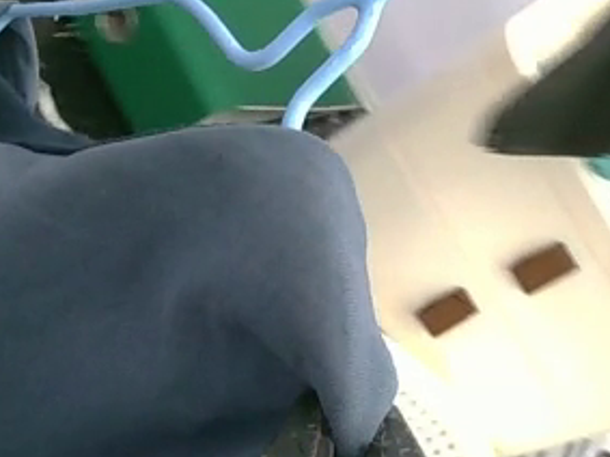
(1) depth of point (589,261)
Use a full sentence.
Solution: By my estimate, point (589,261) is 501 millimeters from the camera.
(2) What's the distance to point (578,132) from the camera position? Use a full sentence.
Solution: Seen from the camera, point (578,132) lies at a depth of 280 millimeters.
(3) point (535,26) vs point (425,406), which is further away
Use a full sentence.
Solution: Ranking point (535,26) and point (425,406) by depth, the farther comes out as point (425,406).
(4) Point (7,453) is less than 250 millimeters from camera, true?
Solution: yes
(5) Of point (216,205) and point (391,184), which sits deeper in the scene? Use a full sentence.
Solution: Out of point (216,205) and point (391,184), the one further from the camera is point (391,184).
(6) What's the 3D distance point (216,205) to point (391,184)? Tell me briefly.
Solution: Straight-line distance, point (216,205) to point (391,184): 402 millimeters.
